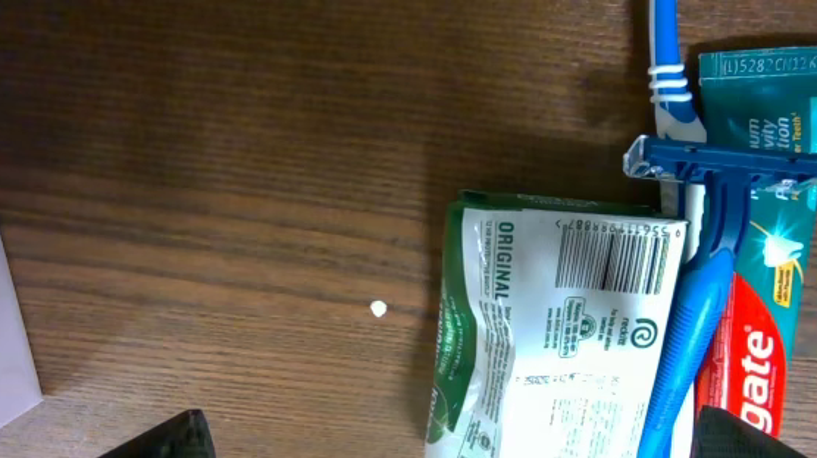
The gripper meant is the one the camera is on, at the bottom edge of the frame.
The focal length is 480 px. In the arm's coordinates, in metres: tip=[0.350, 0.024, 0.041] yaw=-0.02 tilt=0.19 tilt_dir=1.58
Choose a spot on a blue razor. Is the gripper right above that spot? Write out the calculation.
Blue razor: pixel (733, 171)
Going straight down, the gripper lands at: (441, 361)
Error right in the picture ≈ 0.067 m
Error up in the picture ≈ 0.051 m
Picture right, in the arm's axes = (cos(yaw), sin(yaw)) = (cos(-0.02), sin(-0.02)) = (1.000, -0.020)
Picture up, in the arm's axes = (-sin(yaw), cos(yaw)) = (0.020, 1.000)
Move = error right * picture right + error up * picture up = 0.067 * (1.000, -0.020) + 0.051 * (0.020, 1.000) = (0.068, 0.050) m
Goal = tip + move = (0.350, 0.024) + (0.068, 0.050) = (0.418, 0.074) m
Distance to move = sqrt(0.068^2 + 0.050^2) = 0.084 m
Lined up (within 0.02 m)? 0.084 >= 0.02, so no
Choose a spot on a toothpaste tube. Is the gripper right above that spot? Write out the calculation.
Toothpaste tube: pixel (770, 88)
Going straight down, the gripper lands at: (441, 361)
Error right in the picture ≈ 0.083 m
Error up in the picture ≈ 0.072 m
Picture right, in the arm's axes = (cos(yaw), sin(yaw)) = (cos(-0.02), sin(-0.02)) = (1.000, -0.020)
Picture up, in the arm's axes = (-sin(yaw), cos(yaw)) = (0.020, 1.000)
Move = error right * picture right + error up * picture up = 0.083 * (1.000, -0.020) + 0.072 * (0.020, 1.000) = (0.084, 0.070) m
Goal = tip + move = (0.350, 0.024) + (0.084, 0.070) = (0.434, 0.094) m
Distance to move = sqrt(0.084^2 + 0.070^2) = 0.109 m
Lined up (within 0.02 m)? 0.109 >= 0.02, so no
